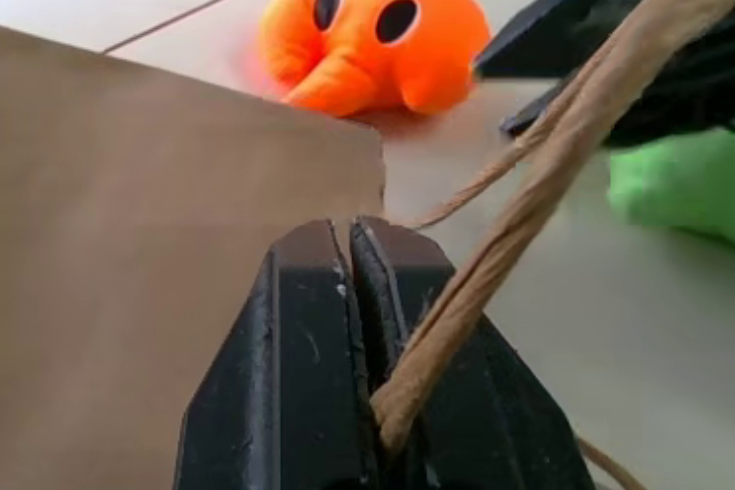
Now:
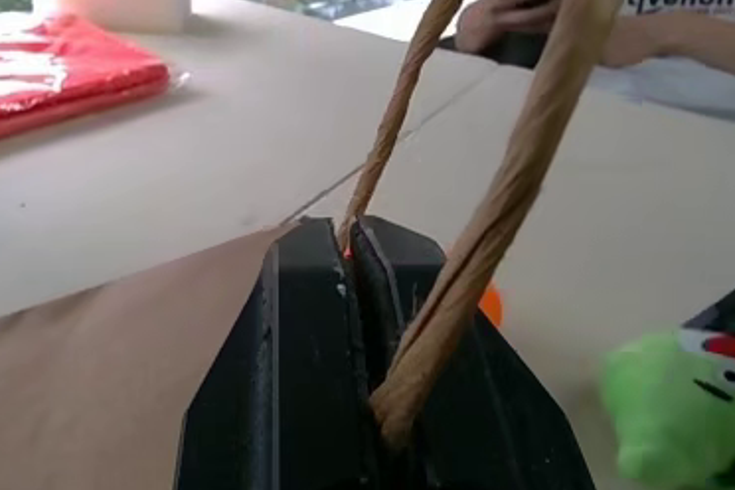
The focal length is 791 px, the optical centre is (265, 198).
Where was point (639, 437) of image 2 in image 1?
[631, 169]
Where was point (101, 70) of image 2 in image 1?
out of view
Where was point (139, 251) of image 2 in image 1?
out of view
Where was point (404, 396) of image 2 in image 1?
on the gripper
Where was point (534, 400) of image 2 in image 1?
on the gripper
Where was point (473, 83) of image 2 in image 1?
out of view
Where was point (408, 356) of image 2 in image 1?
on the gripper
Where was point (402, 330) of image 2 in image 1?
on the gripper
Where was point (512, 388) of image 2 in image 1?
on the gripper
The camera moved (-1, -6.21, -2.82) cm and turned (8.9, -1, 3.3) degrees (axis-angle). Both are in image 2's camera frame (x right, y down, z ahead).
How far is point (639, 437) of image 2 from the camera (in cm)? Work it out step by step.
In image 1: (631, 169)
Lens distortion: small
Corrected for the turn = (631, 169) rotated by (-8.9, 1, -3.3) degrees = (651, 271)
Disparity in y = 271 - 437 = -166 px
Pixels from centre = 271 - 198 = 73 px
Depth = (focal length · move down - pixels from centre · move ahead) / disparity = (791 · (-6.21) - 73 · (-2.82)) / (-166) = (-4912.11 - (-205.86)) / (-166) = -4706.25 / (-166) = 28.4 cm
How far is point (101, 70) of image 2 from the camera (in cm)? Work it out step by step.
In image 1: out of view, so can't triangulate
Estimated depth ≈ 58.7 cm
